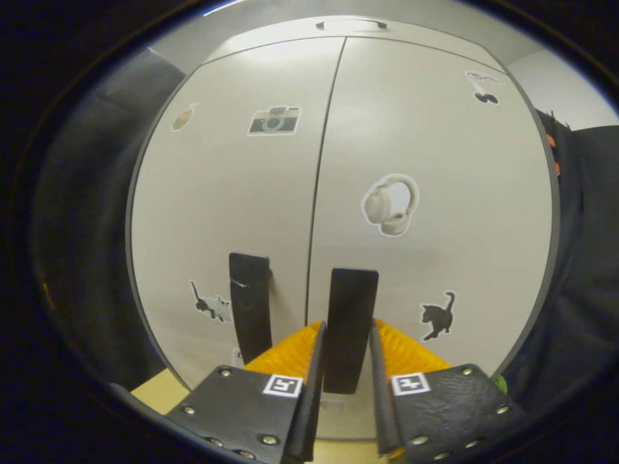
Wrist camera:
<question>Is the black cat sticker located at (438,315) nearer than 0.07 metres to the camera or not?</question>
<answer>No.</answer>
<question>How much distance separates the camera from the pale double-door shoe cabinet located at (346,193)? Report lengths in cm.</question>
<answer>The camera is 15.6 centimetres from the pale double-door shoe cabinet located at (346,193).</answer>
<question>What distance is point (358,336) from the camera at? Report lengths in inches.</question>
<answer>The depth is 4.8 inches.</answer>
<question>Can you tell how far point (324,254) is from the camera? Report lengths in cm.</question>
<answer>The depth is 16.0 centimetres.</answer>
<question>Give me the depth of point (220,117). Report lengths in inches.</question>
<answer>Looks like 7.0 inches.</answer>
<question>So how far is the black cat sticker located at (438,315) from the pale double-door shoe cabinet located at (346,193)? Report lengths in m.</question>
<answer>0.145 metres</answer>
